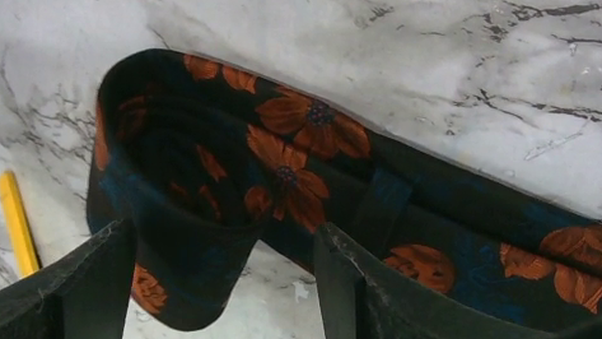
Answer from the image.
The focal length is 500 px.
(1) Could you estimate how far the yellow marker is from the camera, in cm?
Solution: 27.3
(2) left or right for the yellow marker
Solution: left
